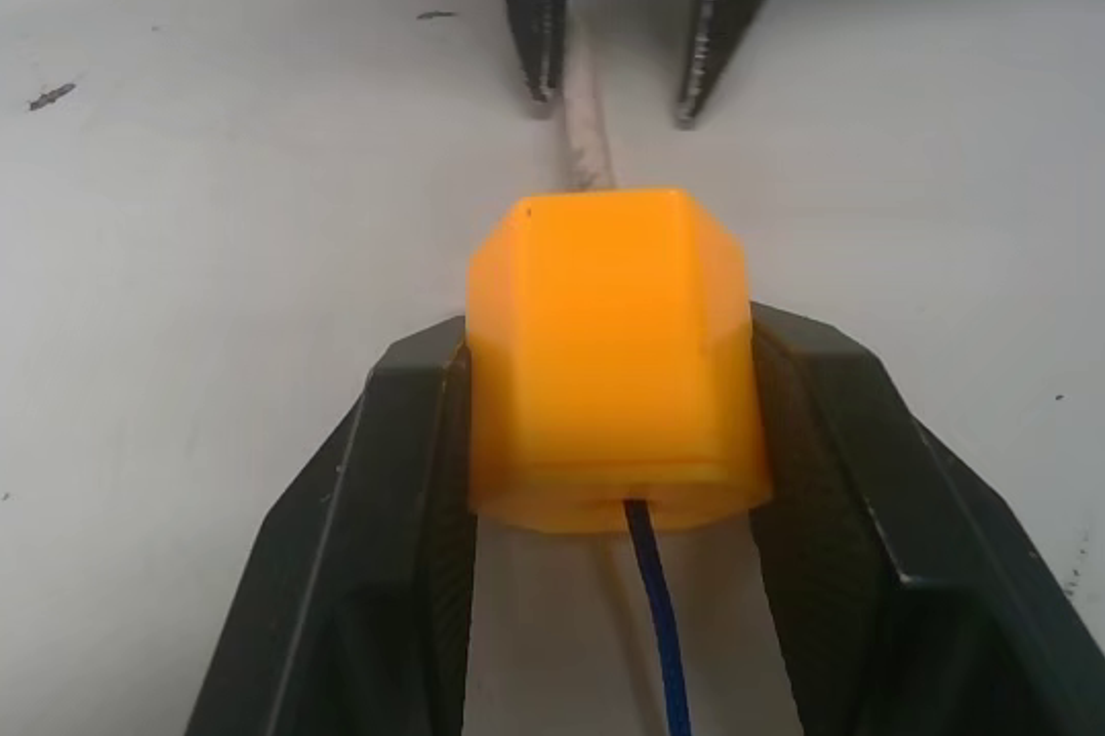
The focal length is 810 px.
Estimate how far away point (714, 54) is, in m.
0.104
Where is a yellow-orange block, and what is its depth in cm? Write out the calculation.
Position in the image: (605, 298)
Opposite edges: (606, 194), (622, 527)
Apparent size = √((622 − 606)² + (527 − 194)²) = 333 px
Actual size ≈ 3.5 cm
Distance from the camera = focal length × actual size ÷ apparent size = 810 × 3.5 ÷ 333 = 8.5 cm
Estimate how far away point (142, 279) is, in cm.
11.0
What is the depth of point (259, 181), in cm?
11.6
